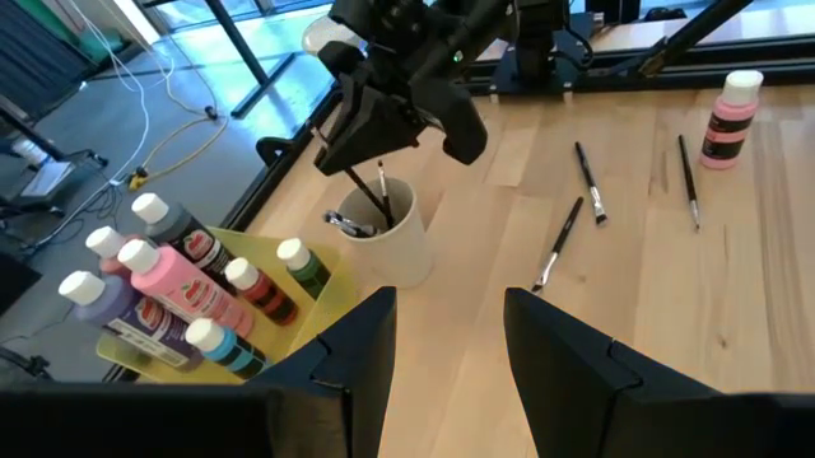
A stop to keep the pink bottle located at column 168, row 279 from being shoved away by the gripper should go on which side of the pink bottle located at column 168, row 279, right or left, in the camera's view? left
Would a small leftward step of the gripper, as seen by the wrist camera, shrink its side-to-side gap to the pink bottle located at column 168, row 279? yes
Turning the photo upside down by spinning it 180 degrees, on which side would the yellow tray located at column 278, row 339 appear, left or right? right
